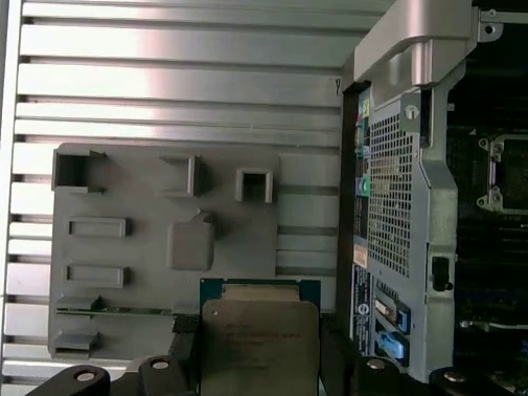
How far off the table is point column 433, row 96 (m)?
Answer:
It's 0.156 m up.
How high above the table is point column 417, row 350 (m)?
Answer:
It's 0.162 m up.
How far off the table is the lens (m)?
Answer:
It's 0.412 m up.
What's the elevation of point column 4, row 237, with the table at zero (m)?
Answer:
Its height is 0.000 m.
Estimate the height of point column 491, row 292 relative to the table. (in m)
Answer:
It's 0.024 m up.
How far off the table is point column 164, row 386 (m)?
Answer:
Its height is 0.314 m.
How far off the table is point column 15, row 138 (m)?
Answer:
It's 0.000 m up.
